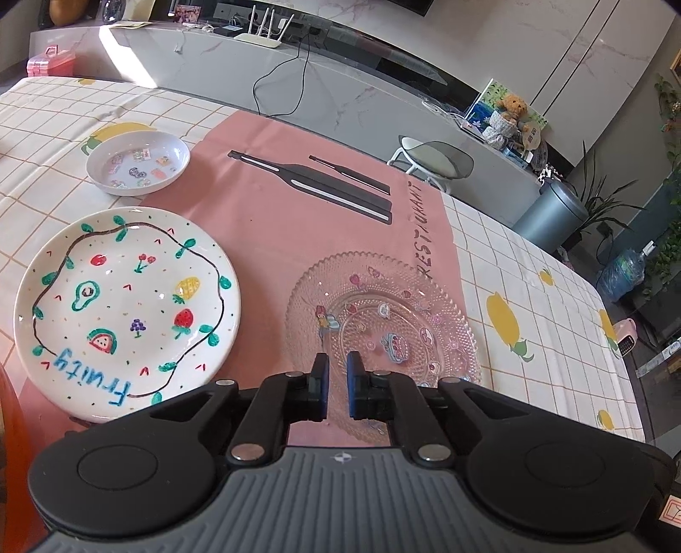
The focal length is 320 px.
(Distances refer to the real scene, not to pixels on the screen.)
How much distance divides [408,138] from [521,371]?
1112 mm

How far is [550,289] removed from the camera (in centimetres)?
38.3

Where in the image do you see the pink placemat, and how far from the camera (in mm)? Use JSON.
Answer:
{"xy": [277, 204], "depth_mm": 259}

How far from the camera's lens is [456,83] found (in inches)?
48.89

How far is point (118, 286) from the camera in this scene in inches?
6.07

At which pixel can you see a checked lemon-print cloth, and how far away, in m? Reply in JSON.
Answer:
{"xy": [531, 298], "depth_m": 0.343}

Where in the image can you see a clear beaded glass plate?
(382, 306)

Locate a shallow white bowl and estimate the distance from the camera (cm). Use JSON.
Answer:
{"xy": [138, 162], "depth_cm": 22.4}

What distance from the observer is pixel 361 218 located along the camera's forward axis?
0.963ft

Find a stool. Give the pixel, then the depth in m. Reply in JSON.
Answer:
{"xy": [429, 162], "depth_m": 1.021}

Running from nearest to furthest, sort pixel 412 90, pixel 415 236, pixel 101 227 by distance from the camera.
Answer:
pixel 101 227 < pixel 415 236 < pixel 412 90

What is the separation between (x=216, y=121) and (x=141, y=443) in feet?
1.149

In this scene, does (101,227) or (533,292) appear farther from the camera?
(533,292)

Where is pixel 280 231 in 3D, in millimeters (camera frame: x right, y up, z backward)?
(-47, 41, -243)

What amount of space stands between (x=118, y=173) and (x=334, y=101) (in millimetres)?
1161

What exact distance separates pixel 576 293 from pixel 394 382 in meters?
0.501

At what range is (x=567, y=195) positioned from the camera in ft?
3.661

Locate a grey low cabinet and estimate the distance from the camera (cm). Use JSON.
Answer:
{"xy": [256, 55], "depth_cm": 101.1}

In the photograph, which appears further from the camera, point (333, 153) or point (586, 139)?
point (586, 139)

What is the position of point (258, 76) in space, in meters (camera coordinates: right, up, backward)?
(-0.343, 0.860, -1.082)

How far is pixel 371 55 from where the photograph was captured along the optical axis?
1.185 metres

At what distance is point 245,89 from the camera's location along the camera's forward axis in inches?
44.32

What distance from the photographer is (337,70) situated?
3.490ft
